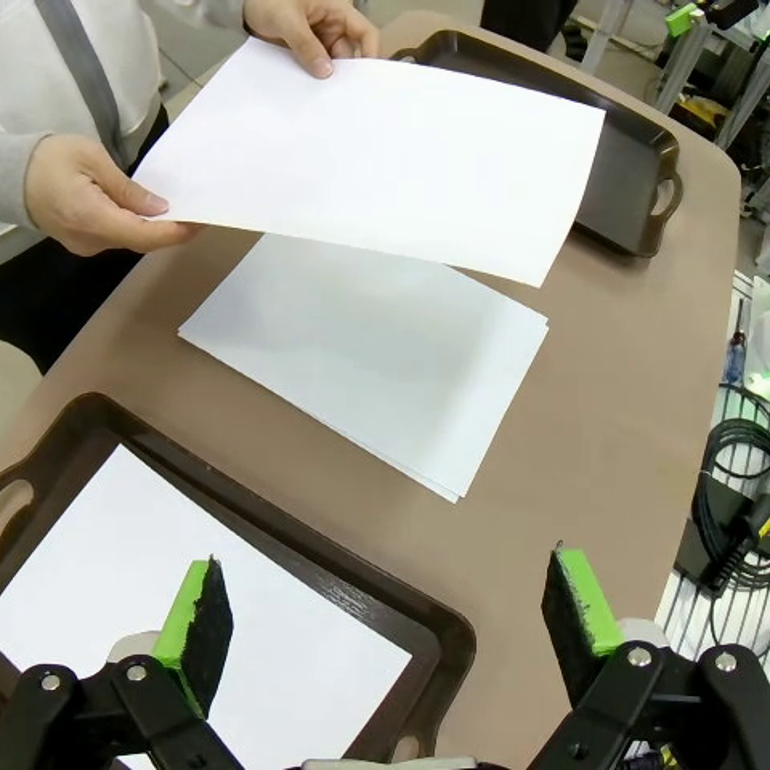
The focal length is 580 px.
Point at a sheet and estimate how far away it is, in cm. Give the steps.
Pixel: (398, 352)
Edge pixels: (246, 258), (504, 412)
Size in the image = sqrt((504 - 246)^2 + (412 - 258)^2) = 300 px
Real size ≈ 29.2 cm
Depth = focal length * real size / size in the image = 580 * 29.2 / 300 = 56.5 cm
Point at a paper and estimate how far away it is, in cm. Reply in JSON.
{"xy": [416, 161], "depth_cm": 36.3}
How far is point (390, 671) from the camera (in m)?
0.412
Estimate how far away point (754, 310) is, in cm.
79.3
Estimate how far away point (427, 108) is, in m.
0.385
